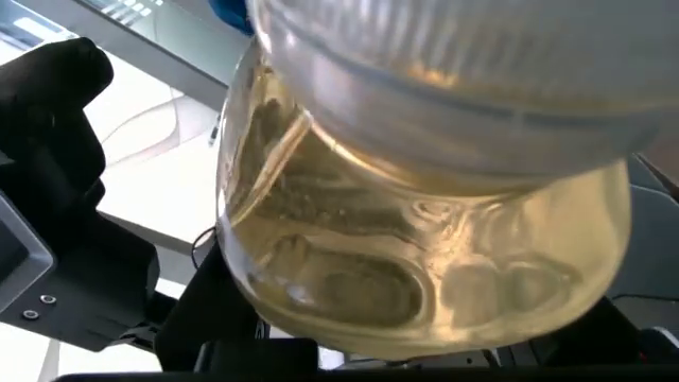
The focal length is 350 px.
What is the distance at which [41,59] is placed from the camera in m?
0.139

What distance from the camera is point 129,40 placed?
1.020 metres

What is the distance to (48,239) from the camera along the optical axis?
156mm

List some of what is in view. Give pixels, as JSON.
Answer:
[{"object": "bottle", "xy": [424, 244]}]

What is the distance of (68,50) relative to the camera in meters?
0.149

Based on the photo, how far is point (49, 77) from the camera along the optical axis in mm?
134

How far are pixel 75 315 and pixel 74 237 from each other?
5.1cm

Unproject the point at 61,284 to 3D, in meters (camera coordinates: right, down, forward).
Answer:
(-0.140, 0.049, 0.176)

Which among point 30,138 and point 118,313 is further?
point 118,313

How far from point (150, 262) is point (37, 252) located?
0.054m

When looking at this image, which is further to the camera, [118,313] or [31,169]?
[118,313]

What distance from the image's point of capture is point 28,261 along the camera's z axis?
16.1 centimetres

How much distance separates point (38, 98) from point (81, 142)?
3.8 cm

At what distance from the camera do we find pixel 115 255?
188 mm

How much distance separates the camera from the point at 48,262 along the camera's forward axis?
0.526 feet

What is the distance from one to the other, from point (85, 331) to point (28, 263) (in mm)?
61

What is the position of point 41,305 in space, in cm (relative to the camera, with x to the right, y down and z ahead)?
(-15.5, 6.1, 18.2)

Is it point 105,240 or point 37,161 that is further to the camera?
point 105,240
